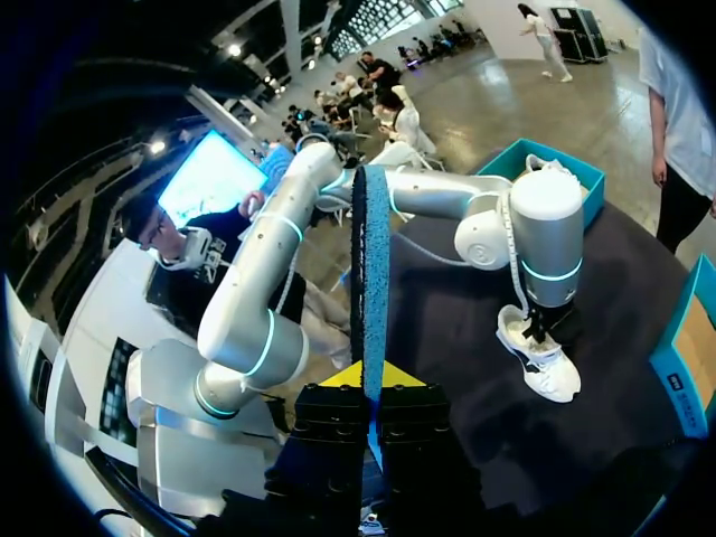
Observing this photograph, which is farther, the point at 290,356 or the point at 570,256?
the point at 290,356

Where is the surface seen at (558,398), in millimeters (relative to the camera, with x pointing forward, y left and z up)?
(346, -410, -274)

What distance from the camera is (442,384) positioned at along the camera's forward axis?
1.890 ft

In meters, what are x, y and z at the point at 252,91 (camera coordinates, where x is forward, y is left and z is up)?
(4.700, 3.627, 5.492)

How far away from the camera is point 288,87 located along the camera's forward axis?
193.43 inches

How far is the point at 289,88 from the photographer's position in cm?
493.7

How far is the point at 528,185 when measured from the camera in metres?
0.217

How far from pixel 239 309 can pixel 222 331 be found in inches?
1.76

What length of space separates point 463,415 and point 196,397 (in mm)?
639

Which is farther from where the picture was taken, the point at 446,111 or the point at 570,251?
the point at 446,111

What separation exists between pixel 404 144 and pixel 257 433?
181.6cm

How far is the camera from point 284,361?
0.333 metres

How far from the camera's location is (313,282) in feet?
8.988

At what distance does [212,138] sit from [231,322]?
169.0 centimetres

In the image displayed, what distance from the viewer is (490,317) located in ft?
1.942

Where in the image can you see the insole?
(371, 269)

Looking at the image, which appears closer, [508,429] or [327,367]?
[508,429]

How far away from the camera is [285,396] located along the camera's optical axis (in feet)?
6.601
